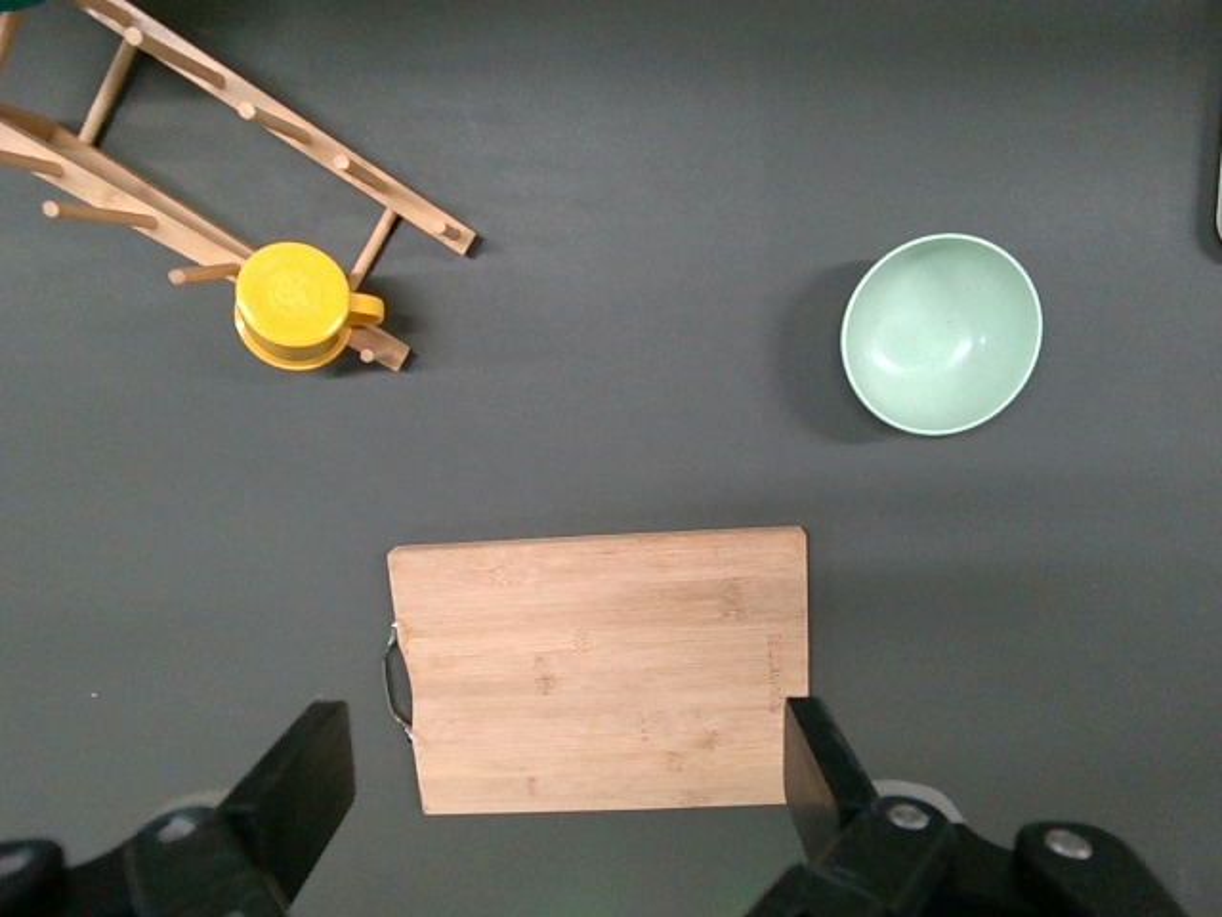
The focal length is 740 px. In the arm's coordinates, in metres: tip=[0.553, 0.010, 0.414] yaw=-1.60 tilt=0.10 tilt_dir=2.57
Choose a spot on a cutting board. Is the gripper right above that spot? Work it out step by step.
Cutting board: pixel (608, 669)
Where the gripper would land: (631, 453)
Error right in the picture ~ -0.020 m
Error up in the picture ~ -0.175 m
Picture right, in the arm's axes = (cos(yaw), sin(yaw)) = (cos(-1.60), sin(-1.60)) = (-0.029, -1.000)
Picture up, in the arm's axes = (-sin(yaw), cos(yaw)) = (1.000, -0.029)
Move = error right * picture right + error up * picture up = -0.020 * (-0.029, -1.000) + (-0.175) * (1.000, -0.029) = (-0.174, 0.025) m
Goal = tip + move = (0.553, 0.010) + (-0.174, 0.025) = (0.379, 0.035) m
Length of the move = sqrt((-0.174)**2 + 0.025**2) = 0.176 m
Lined up (within 0.02 m)? 0.176 >= 0.02, so no
